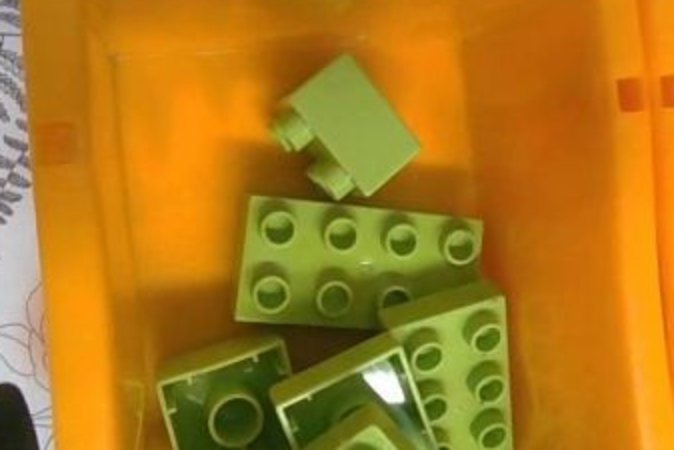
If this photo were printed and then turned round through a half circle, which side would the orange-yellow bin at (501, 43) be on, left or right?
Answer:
left
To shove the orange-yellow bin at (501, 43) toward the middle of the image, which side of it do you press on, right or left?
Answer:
right
